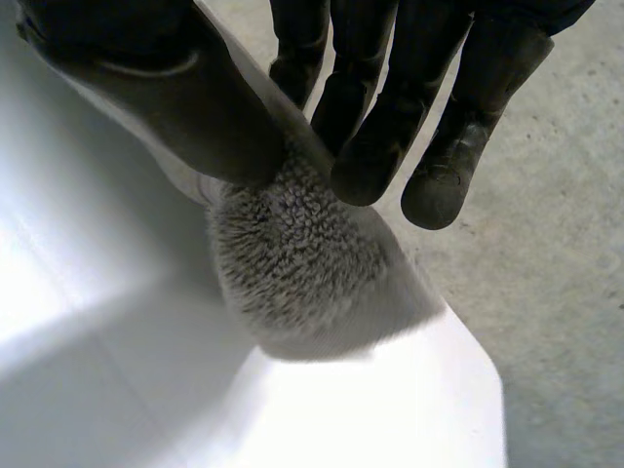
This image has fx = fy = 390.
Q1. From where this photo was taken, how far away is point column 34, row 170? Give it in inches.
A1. Roughly 9.9 inches from the viewpoint.

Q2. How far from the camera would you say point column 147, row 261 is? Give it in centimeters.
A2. Somewhere near 27.0 centimeters.

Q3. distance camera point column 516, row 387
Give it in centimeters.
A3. Depth: 66.1 centimeters.

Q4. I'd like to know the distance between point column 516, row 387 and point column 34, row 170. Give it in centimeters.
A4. About 74.8 centimeters, straight-line.

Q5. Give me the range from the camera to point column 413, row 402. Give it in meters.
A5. Roughly 0.402 meters.

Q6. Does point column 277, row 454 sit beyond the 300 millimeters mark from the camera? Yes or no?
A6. no

